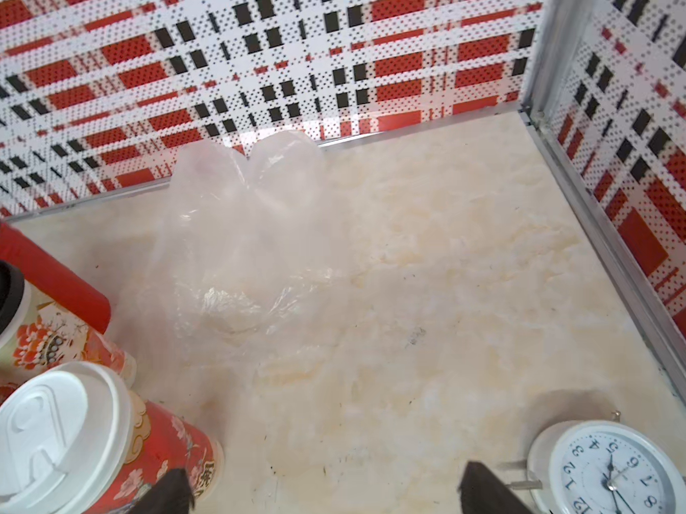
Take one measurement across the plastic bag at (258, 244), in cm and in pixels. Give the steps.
Actual size ≈ 28.6 cm
Edge pixels: (152, 257), (347, 234)
Size in pixels = √((347 − 152)² + (257 − 234)²) = 196 px
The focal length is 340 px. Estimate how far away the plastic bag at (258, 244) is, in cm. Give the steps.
Depth = focal length × actual size / size in pixels = 340 × 28.6 / 196 = 49.6 cm
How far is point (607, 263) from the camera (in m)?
0.375
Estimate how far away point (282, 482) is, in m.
0.323
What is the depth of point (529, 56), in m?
0.483
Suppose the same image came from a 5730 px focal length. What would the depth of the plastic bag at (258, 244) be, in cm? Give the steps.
Depth = focal length × actual size / size in pixels = 5730 × 28.6 / 196 = 836.1 cm
